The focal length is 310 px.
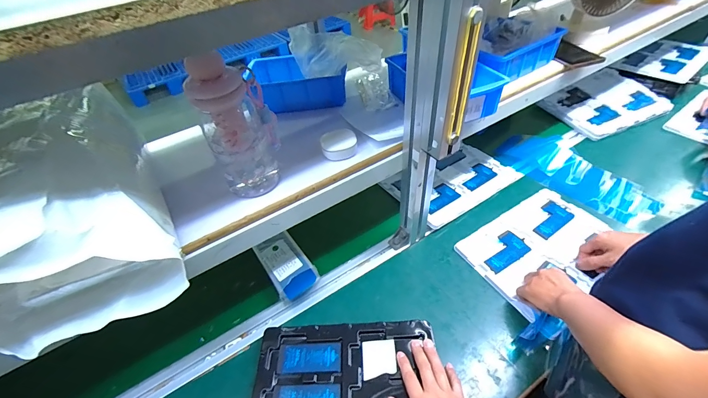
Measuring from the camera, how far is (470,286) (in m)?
0.57

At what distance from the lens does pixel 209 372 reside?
509 millimetres

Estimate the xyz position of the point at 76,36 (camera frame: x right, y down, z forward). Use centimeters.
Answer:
(-17.5, -10.3, 19.7)

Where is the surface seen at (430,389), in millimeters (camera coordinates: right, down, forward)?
(103, 258, 422)

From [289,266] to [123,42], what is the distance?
416mm

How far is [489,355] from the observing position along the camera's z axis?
1.633 ft

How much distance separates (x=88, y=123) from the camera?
0.41 meters

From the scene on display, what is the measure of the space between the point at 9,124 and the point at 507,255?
2.449 ft

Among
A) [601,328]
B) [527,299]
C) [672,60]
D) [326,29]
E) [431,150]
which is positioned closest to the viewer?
[601,328]

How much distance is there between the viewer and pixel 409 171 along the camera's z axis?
1.745 feet

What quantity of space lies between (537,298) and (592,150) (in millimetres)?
566

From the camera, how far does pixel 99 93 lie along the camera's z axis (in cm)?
50.4

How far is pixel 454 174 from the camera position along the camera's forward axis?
0.78 m

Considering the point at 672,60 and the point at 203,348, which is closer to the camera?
the point at 203,348

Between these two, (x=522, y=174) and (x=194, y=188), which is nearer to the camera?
(x=194, y=188)

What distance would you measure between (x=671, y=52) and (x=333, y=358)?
1.42 meters

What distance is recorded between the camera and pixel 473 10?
1.031 feet

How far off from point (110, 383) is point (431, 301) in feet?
1.81

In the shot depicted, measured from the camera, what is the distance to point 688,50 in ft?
3.38

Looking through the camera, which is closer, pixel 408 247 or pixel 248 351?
pixel 248 351

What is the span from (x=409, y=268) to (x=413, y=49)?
1.287 ft

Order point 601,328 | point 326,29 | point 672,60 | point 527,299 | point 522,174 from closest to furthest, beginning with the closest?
point 601,328 < point 527,299 < point 326,29 < point 522,174 < point 672,60

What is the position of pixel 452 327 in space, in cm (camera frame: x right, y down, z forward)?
(16.6, 21.6, 52.6)
